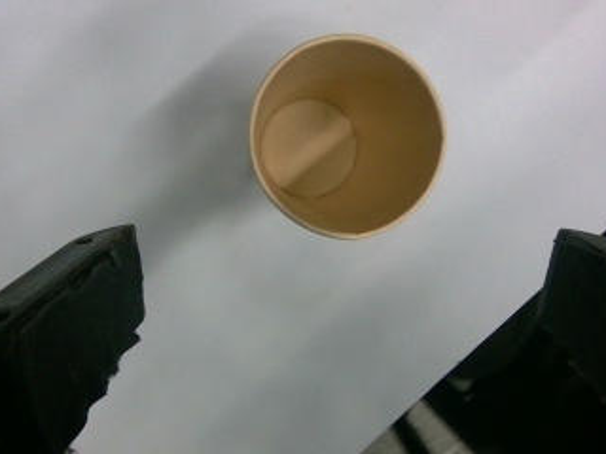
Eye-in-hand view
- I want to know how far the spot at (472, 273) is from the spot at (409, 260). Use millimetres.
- 43 millimetres.
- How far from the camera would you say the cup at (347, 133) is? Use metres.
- 0.225 metres.
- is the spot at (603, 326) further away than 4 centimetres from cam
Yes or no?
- Yes.
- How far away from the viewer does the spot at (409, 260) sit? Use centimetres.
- 24.8 centimetres.
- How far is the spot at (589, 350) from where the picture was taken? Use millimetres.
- 64 millimetres.
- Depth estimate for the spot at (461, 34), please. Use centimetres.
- 23.2 centimetres.
